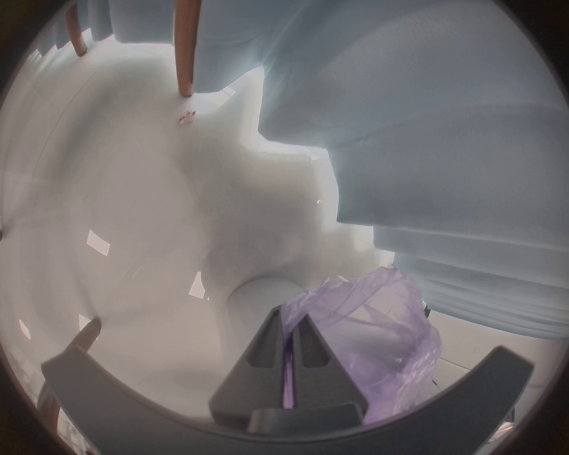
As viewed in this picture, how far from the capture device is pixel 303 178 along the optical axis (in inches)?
11.21

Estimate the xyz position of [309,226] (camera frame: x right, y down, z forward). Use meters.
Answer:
(0.049, -0.005, 0.308)

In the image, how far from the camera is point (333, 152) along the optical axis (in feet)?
0.814

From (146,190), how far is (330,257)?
0.381 meters

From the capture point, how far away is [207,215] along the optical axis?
20.9 cm

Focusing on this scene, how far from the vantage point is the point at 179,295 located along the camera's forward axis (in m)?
0.197

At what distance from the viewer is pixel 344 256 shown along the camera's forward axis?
38.8 centimetres

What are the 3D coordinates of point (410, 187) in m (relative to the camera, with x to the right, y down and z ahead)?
(0.161, -0.053, 0.160)

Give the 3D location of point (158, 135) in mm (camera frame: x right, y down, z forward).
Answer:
(-182, -134, 158)

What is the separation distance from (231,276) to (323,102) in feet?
0.888

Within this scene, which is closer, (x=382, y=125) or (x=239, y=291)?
(x=382, y=125)

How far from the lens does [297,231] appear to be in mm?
292

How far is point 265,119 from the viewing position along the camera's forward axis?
0.172m

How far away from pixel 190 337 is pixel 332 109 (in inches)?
15.70

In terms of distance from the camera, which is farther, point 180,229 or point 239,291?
point 239,291

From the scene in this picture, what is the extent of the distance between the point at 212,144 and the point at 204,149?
15 mm

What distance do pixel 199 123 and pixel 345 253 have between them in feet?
1.373

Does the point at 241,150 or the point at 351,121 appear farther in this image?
the point at 241,150

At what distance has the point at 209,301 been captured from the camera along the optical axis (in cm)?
22.3

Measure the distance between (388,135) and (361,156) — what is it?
53 millimetres

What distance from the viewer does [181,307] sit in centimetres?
19.9
